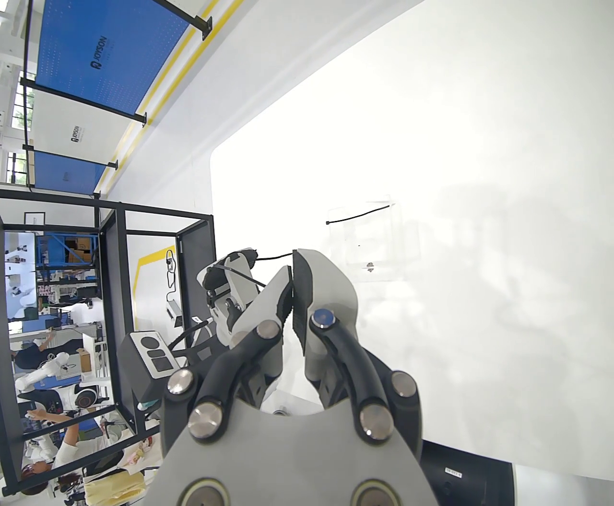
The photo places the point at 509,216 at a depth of 0.25 m.
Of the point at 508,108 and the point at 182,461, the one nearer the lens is the point at 182,461.
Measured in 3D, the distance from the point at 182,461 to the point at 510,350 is 0.33 m.
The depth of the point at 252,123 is 0.53 m.
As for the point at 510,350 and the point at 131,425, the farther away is the point at 131,425.
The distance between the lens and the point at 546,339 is 0.22 m.
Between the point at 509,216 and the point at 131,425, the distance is 1.16 m.
